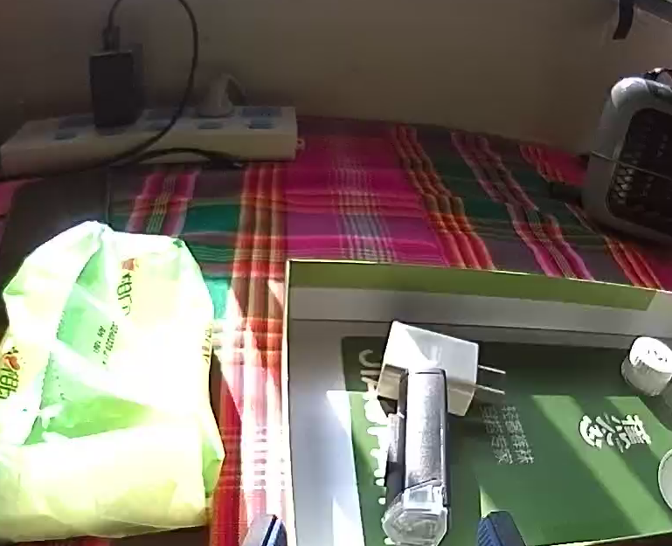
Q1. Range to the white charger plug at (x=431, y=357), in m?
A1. The camera is 0.222 m from the white charger plug at (x=431, y=357).

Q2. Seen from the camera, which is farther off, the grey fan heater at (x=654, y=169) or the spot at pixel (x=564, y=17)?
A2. The spot at pixel (x=564, y=17) lies farther out.

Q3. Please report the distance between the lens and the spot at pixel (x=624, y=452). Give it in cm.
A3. 21.2 cm or so.

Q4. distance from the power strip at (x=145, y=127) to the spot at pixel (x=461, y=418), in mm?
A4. My estimate is 346 mm.

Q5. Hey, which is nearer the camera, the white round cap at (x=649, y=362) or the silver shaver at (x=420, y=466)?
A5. The silver shaver is closest.

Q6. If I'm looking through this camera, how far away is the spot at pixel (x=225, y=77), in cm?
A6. It's about 46.7 cm away.

